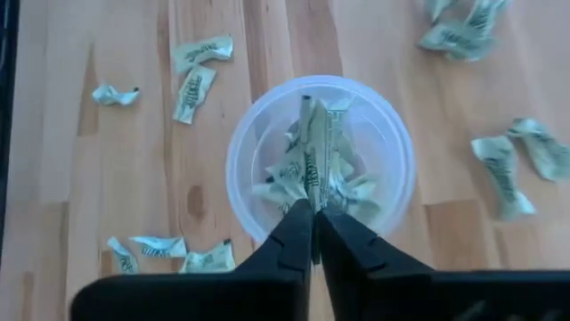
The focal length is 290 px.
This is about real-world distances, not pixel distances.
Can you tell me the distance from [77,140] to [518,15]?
0.45 meters

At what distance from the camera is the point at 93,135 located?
32.0cm

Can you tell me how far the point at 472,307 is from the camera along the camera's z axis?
3.7cm

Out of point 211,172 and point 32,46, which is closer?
point 211,172

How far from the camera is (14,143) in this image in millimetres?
351

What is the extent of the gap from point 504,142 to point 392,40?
4.76 inches

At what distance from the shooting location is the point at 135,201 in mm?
291

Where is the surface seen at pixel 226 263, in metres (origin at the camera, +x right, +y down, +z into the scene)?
(-0.056, 0.089, 0.251)

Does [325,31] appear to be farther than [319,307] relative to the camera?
Yes

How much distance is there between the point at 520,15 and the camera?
0.23 metres

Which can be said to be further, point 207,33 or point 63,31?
point 63,31

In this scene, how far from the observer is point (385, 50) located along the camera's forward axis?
25.0cm

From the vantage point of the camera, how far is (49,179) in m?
0.33

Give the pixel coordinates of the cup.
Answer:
[379, 144]

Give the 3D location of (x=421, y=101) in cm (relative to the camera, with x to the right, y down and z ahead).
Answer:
(10.7, -4.9, 23.6)

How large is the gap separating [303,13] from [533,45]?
0.628 feet

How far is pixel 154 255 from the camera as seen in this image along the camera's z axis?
26.4cm

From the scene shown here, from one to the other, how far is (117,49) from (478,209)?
15.67 inches
